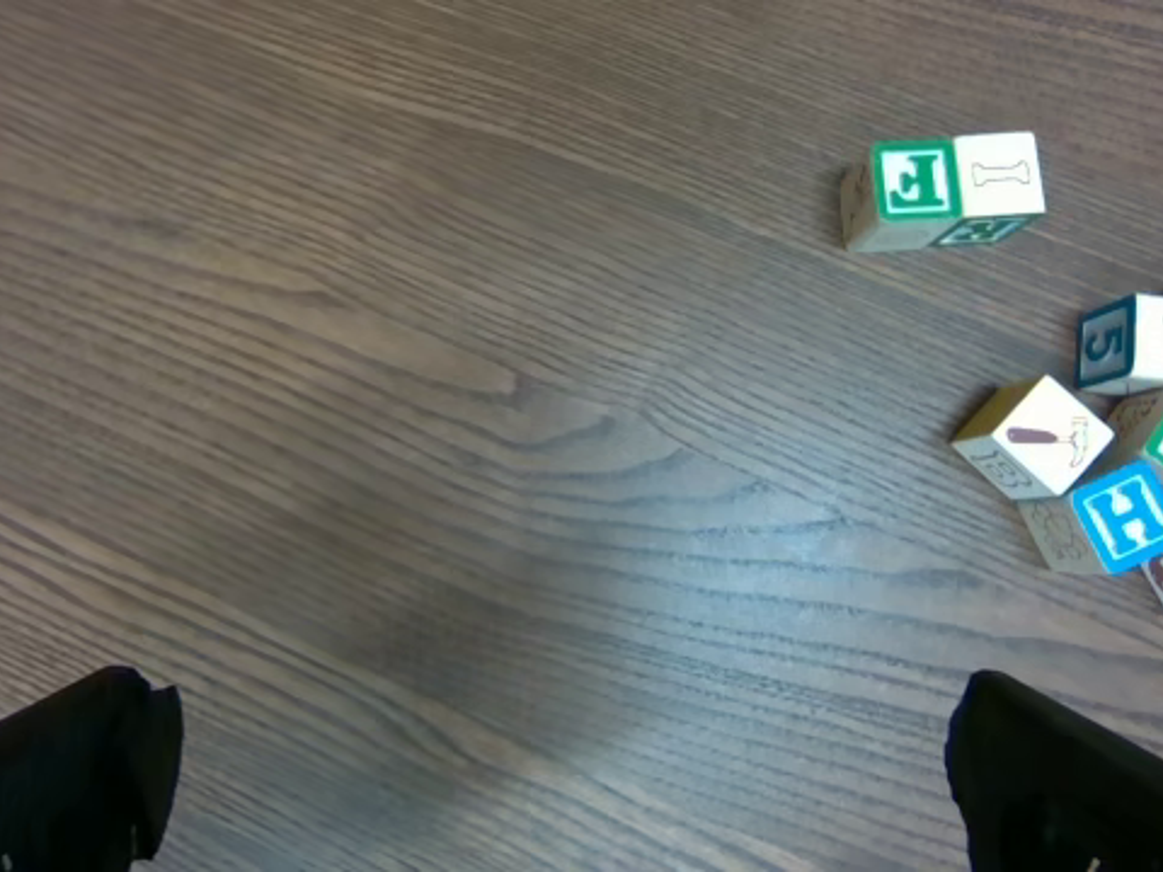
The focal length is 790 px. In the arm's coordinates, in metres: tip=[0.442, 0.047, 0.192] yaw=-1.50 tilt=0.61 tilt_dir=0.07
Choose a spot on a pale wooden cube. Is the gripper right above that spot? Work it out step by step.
Pale wooden cube: pixel (1033, 437)
Going straight down, the gripper lands at: (526, 614)
Gap right in the picture ≈ 0.171 m
Gap up in the picture ≈ 0.062 m
Picture right, in the arm's axes = (cos(yaw), sin(yaw)) = (cos(-1.50), sin(-1.50)) = (0.071, -0.997)
Picture up, in the arm's axes = (-sin(yaw), cos(yaw)) = (0.997, 0.071)
Move = gap right · picture right + gap up · picture up = 0.171 · (0.071, -0.997) + 0.062 · (0.997, 0.071) = (0.074, -0.166) m
Goal = tip + move = (0.442, 0.047) + (0.074, -0.166) = (0.516, -0.119) m
Length of the move = √(0.074² + (-0.166)²) = 0.182 m
Lined up (within 0.02 m)? 0.182 ≥ 0.02, so no
